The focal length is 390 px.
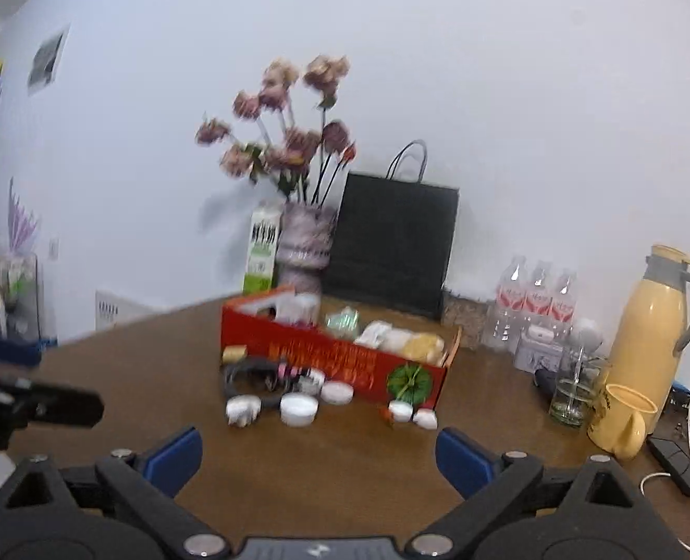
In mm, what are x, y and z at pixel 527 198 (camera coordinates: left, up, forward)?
(-416, 199, 809)

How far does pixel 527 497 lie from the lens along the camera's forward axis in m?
0.070

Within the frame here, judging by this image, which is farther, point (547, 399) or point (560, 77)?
point (560, 77)

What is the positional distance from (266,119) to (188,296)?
593mm

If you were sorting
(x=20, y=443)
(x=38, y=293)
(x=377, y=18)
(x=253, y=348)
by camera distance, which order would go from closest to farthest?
(x=20, y=443)
(x=253, y=348)
(x=377, y=18)
(x=38, y=293)

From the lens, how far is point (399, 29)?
856 millimetres

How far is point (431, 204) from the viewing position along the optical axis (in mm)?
782

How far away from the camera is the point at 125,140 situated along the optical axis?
1.200 meters

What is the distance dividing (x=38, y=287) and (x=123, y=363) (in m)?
1.594

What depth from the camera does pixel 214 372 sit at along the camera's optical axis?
0.484 metres

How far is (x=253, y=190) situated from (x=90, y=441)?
33.79 inches

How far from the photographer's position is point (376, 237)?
32.70 inches

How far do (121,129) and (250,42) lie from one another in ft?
1.963

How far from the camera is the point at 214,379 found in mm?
466

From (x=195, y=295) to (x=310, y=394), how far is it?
0.808 m

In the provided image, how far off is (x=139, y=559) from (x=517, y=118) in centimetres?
96.9

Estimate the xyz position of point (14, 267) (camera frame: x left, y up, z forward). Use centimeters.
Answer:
(150.0, 13.1, 131.0)

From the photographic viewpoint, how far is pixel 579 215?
2.519 ft

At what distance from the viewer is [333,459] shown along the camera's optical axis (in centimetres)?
34.4

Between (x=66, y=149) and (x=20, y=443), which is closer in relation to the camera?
(x=20, y=443)

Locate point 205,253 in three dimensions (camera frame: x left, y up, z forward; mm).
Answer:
(417, 89, 1122)

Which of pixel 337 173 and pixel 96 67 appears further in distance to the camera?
pixel 96 67

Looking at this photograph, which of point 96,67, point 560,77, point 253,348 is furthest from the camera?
point 96,67
